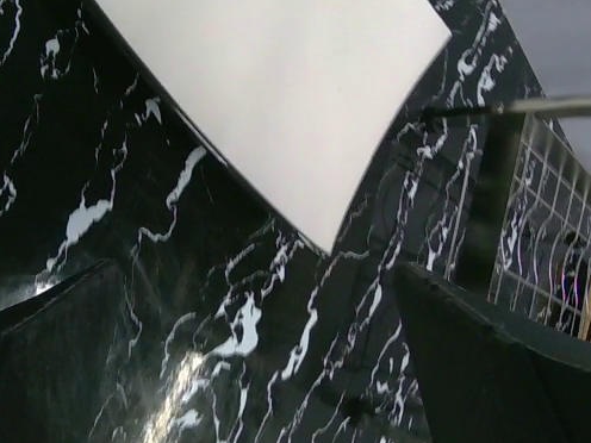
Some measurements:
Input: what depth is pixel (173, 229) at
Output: 26.3 cm
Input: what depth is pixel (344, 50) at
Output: 27.9 cm
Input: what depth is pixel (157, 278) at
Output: 25.9 cm
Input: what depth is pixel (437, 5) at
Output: 41.7 cm
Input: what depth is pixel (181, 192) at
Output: 26.5 cm
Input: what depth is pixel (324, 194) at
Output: 26.7 cm
